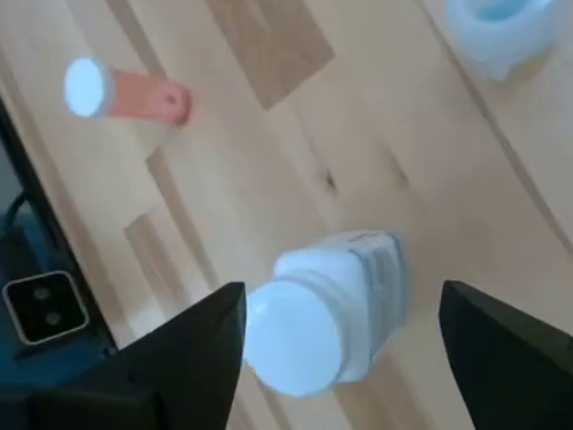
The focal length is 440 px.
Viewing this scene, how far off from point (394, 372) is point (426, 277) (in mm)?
52

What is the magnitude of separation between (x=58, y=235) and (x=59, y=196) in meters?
0.029

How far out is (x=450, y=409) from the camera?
7.81 inches

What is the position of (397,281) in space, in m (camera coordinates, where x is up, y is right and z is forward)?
(-0.029, 0.049, 0.191)

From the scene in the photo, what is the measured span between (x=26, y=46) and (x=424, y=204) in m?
0.302

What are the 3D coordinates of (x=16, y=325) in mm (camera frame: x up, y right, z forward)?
(-67, -163, 267)

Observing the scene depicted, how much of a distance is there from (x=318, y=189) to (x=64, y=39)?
0.696 ft

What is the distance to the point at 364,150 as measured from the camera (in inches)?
8.12

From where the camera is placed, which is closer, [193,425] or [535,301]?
[193,425]

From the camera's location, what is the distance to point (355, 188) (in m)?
0.210

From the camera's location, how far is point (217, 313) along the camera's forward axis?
0.279ft

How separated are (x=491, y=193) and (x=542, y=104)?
0.130ft

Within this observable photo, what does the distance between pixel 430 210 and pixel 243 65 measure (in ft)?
0.405

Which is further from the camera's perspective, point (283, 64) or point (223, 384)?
point (283, 64)

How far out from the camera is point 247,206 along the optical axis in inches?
9.53

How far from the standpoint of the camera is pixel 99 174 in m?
0.298

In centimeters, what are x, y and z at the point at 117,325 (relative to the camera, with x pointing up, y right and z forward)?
(-7.7, -11.6, 30.5)

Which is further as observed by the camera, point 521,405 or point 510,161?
point 510,161

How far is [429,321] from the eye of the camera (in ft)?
0.654

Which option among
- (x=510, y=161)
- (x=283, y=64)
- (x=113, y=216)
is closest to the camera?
(x=510, y=161)

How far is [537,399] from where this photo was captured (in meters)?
0.066

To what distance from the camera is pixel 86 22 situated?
28.8 centimetres

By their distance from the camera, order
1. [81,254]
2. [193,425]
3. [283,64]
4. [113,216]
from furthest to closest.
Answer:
[81,254], [113,216], [283,64], [193,425]
